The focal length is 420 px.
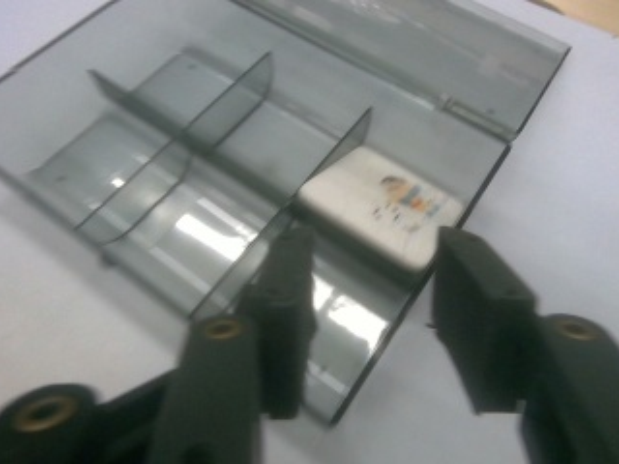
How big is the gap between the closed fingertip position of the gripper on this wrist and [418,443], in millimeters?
91

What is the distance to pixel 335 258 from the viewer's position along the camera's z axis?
0.601 feet

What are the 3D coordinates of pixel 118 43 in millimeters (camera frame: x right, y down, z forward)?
(-105, -105, 240)

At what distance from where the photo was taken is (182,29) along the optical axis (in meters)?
0.240

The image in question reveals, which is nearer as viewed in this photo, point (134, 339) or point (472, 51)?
point (134, 339)

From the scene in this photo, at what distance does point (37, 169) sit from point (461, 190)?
0.204 meters

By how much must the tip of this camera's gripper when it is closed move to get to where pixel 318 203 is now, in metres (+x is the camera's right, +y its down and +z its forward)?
(-0.013, -0.018, 0.057)

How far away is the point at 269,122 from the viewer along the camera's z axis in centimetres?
21.7

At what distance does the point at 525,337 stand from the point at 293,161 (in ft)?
0.506

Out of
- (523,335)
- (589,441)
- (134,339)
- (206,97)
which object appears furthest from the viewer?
(206,97)

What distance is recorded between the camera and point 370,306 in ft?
0.574

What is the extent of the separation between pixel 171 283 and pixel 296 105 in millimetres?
109

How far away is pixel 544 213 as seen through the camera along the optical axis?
0.636ft

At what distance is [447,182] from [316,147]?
67mm

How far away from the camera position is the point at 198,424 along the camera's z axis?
5.1 centimetres

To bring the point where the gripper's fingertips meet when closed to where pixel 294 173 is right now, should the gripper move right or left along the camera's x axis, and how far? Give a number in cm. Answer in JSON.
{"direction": "left", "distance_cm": 2.3}

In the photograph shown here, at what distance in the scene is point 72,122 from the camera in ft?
0.715

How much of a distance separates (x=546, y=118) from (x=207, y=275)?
0.192 metres

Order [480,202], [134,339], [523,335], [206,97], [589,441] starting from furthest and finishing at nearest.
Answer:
[206,97], [480,202], [134,339], [523,335], [589,441]

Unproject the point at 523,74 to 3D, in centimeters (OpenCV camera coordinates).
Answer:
(12.1, -8.9, 22.9)

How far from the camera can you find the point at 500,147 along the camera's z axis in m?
0.209

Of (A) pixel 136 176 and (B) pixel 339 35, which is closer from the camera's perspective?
(A) pixel 136 176

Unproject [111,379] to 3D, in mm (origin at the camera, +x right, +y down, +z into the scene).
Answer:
(-78, 59, 172)

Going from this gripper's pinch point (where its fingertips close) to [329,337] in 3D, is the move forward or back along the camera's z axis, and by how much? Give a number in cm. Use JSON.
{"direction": "forward", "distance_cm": 6.0}

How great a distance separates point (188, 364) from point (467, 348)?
0.168 ft

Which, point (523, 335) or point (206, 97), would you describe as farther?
point (206, 97)

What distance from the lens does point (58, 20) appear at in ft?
0.850
